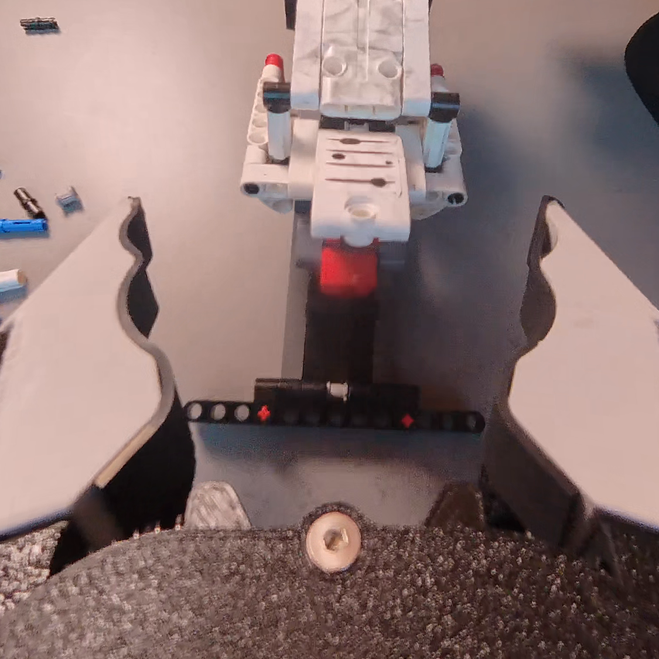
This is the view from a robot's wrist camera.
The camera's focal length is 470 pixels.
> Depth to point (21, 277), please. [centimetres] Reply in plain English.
The range from the camera to point (21, 277) is 18.7 centimetres.
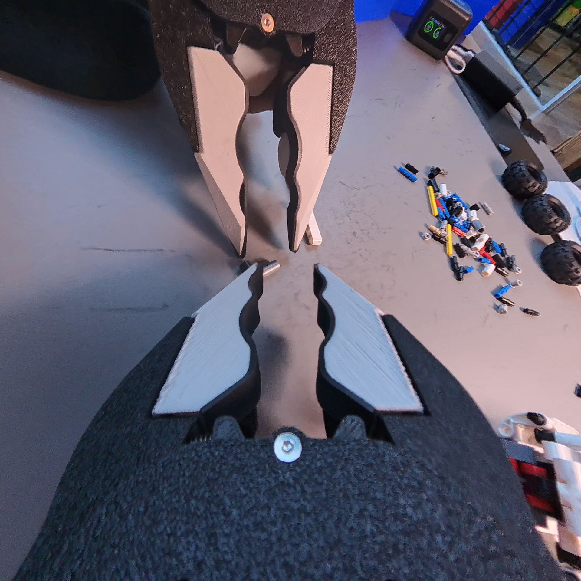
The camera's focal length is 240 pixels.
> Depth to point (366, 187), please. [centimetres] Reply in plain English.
The range from the camera to point (366, 187) is 24.3 centimetres.
